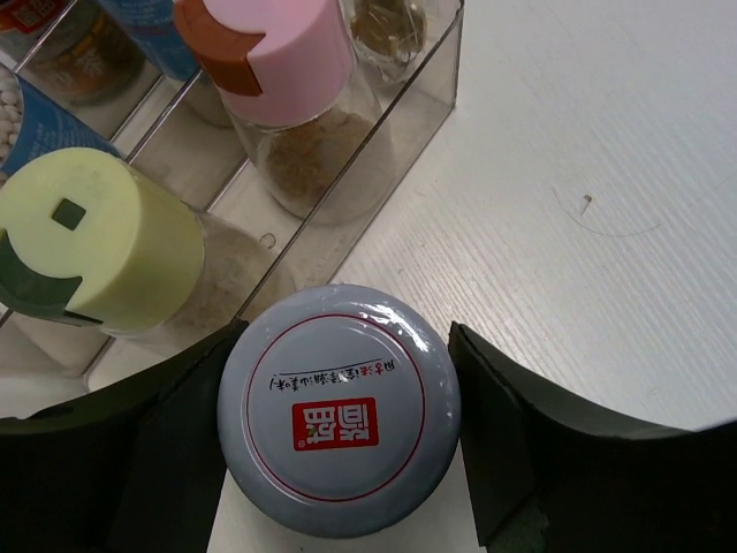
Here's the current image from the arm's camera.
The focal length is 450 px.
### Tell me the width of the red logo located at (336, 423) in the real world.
0.010 m.

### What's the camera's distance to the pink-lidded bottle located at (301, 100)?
0.138 m.

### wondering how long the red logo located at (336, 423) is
0.020 m.

